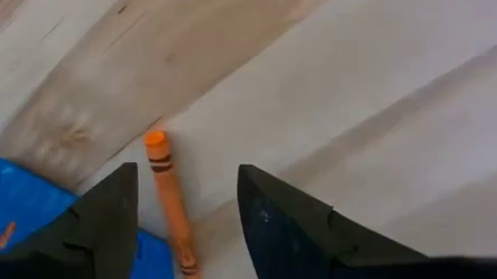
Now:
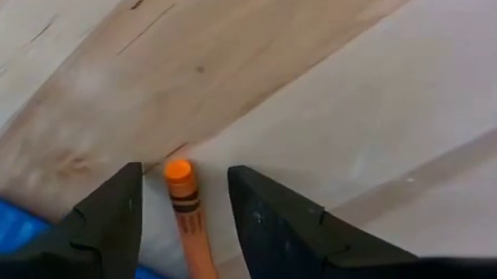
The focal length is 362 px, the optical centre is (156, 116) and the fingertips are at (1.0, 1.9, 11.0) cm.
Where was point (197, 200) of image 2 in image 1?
[170, 162]
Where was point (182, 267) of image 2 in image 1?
[163, 224]
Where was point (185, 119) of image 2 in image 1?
[160, 97]
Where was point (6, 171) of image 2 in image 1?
[21, 142]
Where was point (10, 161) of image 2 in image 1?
[25, 134]
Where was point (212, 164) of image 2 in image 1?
[181, 132]
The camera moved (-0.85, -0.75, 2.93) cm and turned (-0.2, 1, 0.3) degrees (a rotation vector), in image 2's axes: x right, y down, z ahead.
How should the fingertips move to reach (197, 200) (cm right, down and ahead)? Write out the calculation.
Same point in image 1: (170, 162)
Lens distortion: small
With the camera's turn undone = (170, 162) rotated by (0.2, -1, -0.3) degrees = (164, 161)
Shift in y = 161 - 200 = -39 px
Pixels from centre = 161 - 116 = 45 px
Depth = (focal length × move down - pixels from centre × move ahead) / shift = (362 × (-0.75) - 45 × 2.93) / (-39) = (-271.5 - 131.85) / (-39) = -403.35 / (-39) = 10.3 cm
Right of the camera = (x - centre x) × depth / focal length = (197 - 156) × 10.3 / 362 = 1.2 cm
Down from the camera = (y - centre y) × depth / focal length = (200 - 116) × 10.3 / 362 = 2.4 cm
From the fingertips = (right, down, depth) - fingertips = (1.2, 2.4, 10.3) - (1.0, 1.9, 11.0) = (0.2, 0.5, -0.7) cm
Is that point where the fingertips would close? yes
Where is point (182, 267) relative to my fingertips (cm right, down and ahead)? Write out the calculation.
Same point in image 1: (163, 224)
Lens distortion: small
With the camera's turn undone = (163, 224) rotated by (0.2, -1, -0.3) degrees = (157, 223)
Shift in y = 223 - 267 = -44 px
Pixels from centre = 223 - 116 = 107 px
Depth = (focal length × move down - pixels from centre × move ahead) / shift = (362 × (-0.75) - 107 × 2.93) / (-44) = (-271.5 - 313.51) / (-44) = -585.01 / (-44) = 13.3 cm
Right of the camera = (x - centre x) × depth / focal length = (182 - 156) × 13.3 / 362 = 1.0 cm
Down from the camera = (y - centre y) × depth / focal length = (267 - 116) × 13.3 / 362 = 5.5 cm
From the fingertips = (right, down, depth) - fingertips = (1.0, 5.5, 13.3) - (1.0, 1.9, 11.0) = (0.0, 3.6, 2.3) cm
Is that point where the fingertips would close? no
